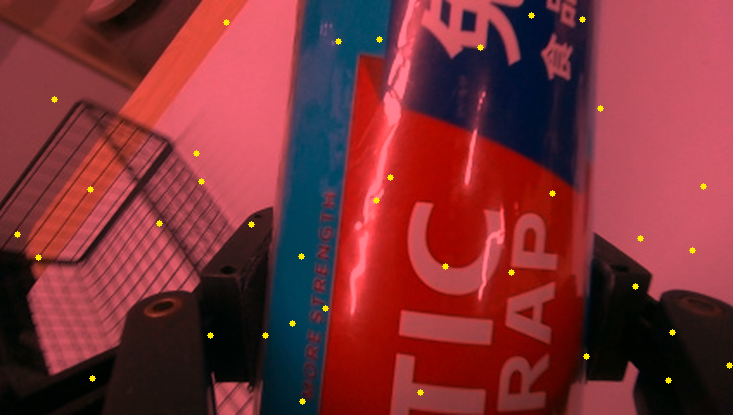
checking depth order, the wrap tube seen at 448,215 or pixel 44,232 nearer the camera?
the wrap tube seen at 448,215
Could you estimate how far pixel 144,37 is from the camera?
139cm
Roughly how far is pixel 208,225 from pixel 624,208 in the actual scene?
27cm
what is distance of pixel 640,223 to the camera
18cm
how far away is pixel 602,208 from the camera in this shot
19cm
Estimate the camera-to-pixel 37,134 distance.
100cm
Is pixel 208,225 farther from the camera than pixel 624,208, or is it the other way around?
pixel 208,225
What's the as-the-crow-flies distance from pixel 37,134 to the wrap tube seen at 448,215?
132cm
